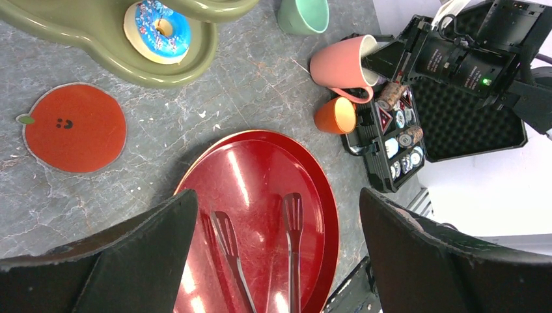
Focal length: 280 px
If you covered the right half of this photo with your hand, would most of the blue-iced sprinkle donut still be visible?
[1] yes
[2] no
[1] yes
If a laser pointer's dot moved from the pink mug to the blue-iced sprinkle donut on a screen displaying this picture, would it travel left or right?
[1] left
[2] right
[1] left
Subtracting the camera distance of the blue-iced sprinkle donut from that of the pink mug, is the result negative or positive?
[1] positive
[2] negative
[1] positive
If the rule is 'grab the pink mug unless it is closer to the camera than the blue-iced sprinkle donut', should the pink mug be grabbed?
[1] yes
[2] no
[1] yes
